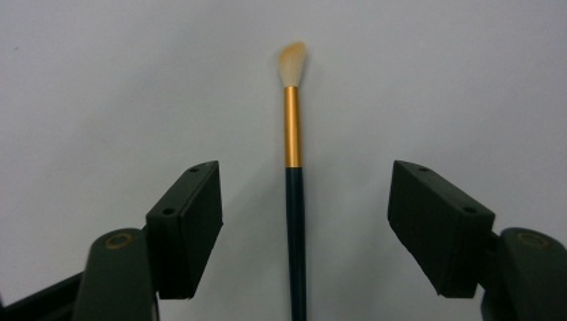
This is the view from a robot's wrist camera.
**Question:** For this image, determine the depth of pixel [222, 149]. Give it in millimetres. Format: JSON
**Answer:** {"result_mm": 136}

**Question:** From the camera, how far is pixel [377, 237] in millimetres? Format: JSON
**Answer:** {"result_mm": 131}

**Question:** What's the camera depth reading for pixel [254, 228] in millimetres? Format: JSON
**Answer:** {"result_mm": 135}

**Question:** I'd like to know the distance between pixel [254, 228] and pixel [427, 39]. Give it in millimetres. Format: JSON
**Answer:** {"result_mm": 116}

**Question:** How far is pixel [262, 253] from where the picture was taken in millimetres? Format: JSON
**Answer:** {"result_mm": 134}

**Question:** If I'm looking through this camera, how far away is pixel [427, 39] in millimetres? Format: JSON
**Answer:** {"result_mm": 130}

